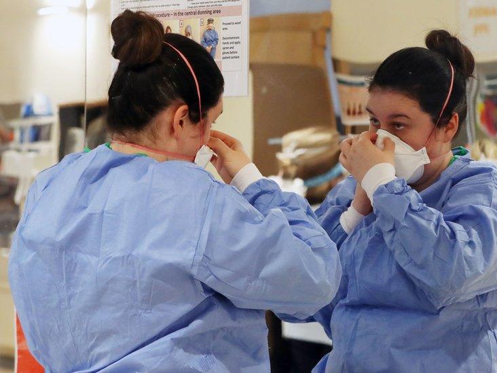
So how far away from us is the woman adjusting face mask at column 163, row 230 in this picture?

2.09 metres.

